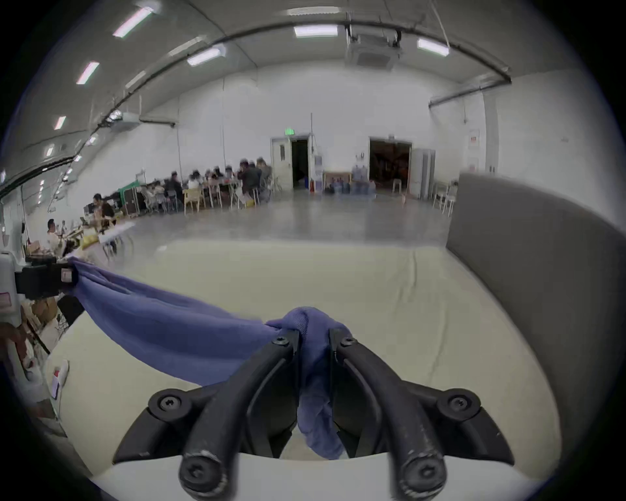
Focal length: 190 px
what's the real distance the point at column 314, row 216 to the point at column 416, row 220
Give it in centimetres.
Around 213.8 cm, point to point.

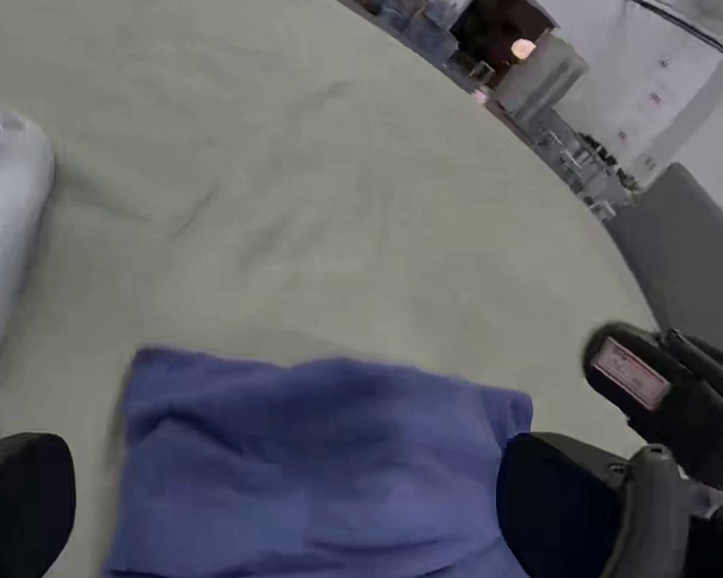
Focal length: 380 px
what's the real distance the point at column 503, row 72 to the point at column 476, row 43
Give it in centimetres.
Around 86.9 cm, point to point.

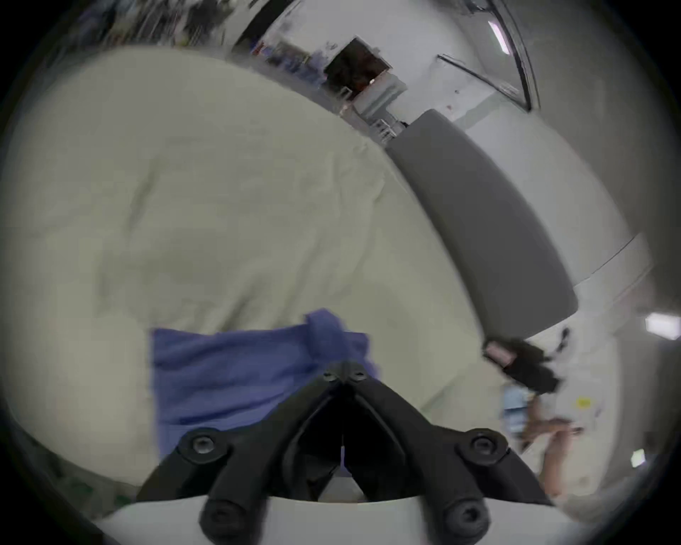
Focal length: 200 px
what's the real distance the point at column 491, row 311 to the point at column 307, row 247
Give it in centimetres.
Around 84.2 cm, point to point.

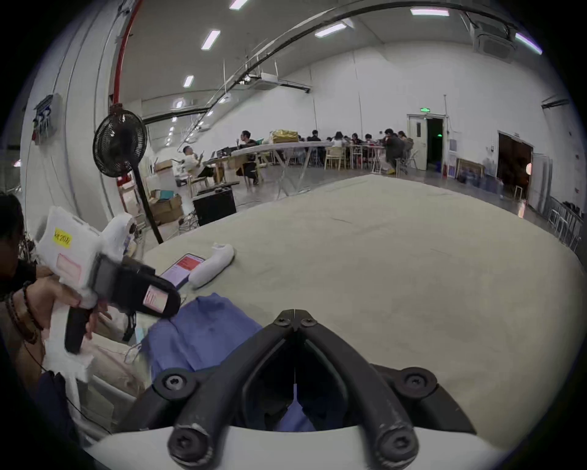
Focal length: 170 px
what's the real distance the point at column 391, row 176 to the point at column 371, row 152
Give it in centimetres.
Around 107.6 cm, point to point.

